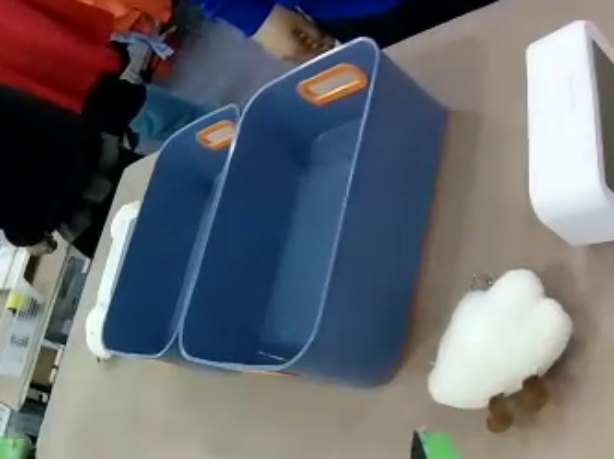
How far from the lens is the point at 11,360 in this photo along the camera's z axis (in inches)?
73.95

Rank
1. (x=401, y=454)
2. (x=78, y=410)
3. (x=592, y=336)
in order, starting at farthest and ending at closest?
(x=78, y=410), (x=401, y=454), (x=592, y=336)

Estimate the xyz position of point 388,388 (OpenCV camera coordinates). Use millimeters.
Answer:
(64, 121, 503)

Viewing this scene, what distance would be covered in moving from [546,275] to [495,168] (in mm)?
108

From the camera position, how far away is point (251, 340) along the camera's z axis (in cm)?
63.6

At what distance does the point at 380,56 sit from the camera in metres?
0.51

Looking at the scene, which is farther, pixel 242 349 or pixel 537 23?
pixel 242 349

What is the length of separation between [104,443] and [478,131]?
644 mm

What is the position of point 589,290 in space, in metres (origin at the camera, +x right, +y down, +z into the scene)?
(0.181, 0.036, 0.400)

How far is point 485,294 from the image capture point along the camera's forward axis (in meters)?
0.42

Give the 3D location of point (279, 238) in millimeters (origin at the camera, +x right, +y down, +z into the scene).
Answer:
(-27, 9, 669)

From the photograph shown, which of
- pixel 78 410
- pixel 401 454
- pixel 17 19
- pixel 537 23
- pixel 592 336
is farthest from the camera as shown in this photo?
pixel 17 19

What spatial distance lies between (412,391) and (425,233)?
4.96 inches

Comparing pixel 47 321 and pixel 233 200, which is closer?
pixel 233 200

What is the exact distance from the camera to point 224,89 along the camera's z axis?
3.25m

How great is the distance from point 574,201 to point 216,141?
20.12 inches

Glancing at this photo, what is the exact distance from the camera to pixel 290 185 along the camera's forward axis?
686mm

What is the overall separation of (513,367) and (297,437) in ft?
0.79

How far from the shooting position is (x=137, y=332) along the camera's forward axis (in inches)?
30.38

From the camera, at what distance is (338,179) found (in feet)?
2.14

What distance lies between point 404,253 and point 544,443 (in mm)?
185

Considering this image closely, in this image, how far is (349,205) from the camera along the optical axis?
0.47 metres

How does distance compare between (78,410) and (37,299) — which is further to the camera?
(37,299)
